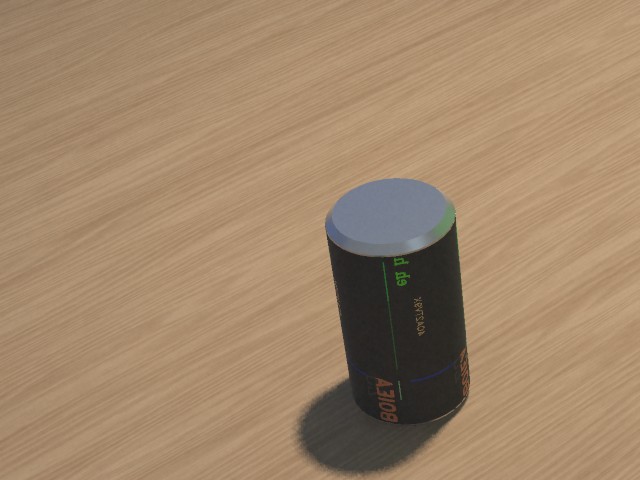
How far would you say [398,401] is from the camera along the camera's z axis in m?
0.668

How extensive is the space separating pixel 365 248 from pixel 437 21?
1.640ft

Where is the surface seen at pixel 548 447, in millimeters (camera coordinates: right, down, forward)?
(119, 108, 656)

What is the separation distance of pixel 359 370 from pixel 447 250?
88mm

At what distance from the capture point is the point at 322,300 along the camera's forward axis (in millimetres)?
782

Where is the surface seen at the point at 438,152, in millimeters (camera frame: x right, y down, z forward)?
(85, -62, 903)

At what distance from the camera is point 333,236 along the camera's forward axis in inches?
24.74

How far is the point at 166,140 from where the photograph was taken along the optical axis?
3.178ft

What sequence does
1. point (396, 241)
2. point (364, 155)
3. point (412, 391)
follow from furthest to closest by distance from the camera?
point (364, 155)
point (412, 391)
point (396, 241)

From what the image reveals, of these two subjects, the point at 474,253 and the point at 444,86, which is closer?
the point at 474,253

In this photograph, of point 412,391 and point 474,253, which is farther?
point 474,253

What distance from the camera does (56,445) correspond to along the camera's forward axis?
0.707 metres

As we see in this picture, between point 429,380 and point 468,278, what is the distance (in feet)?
0.439

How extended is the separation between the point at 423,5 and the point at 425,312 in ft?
1.722

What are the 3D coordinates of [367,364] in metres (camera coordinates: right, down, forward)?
(0.025, 0.065, 0.661)

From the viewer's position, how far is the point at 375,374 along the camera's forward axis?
2.171 ft

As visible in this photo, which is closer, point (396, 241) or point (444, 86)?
point (396, 241)

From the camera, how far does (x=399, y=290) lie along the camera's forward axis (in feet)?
2.046

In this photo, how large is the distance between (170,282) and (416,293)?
0.788 ft

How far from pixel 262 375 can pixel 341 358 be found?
47 millimetres

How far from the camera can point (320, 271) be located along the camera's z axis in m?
0.806

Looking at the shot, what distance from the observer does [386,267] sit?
0.616 meters

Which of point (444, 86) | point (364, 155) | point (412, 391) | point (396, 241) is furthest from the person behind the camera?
point (444, 86)
